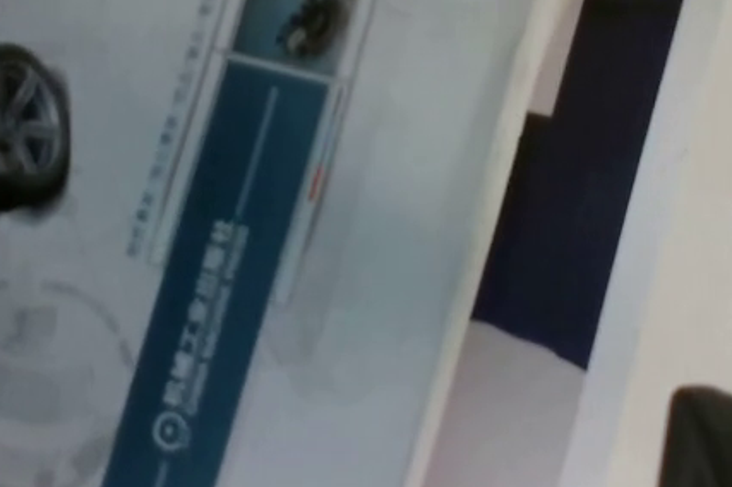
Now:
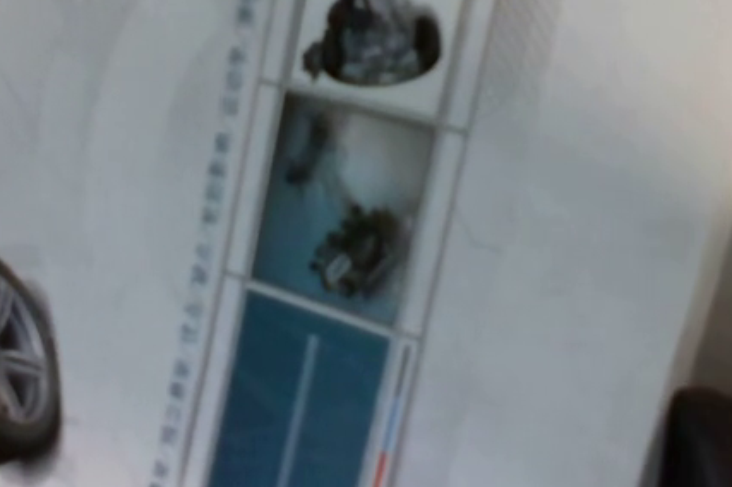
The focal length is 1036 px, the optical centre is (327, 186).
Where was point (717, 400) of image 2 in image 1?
on the gripper
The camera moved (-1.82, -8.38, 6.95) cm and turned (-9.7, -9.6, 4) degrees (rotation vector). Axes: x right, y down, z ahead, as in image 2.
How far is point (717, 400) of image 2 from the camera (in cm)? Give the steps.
Same point in image 1: it moves with the camera, so can't triangulate
Depth by eye ≈ 11.0 cm
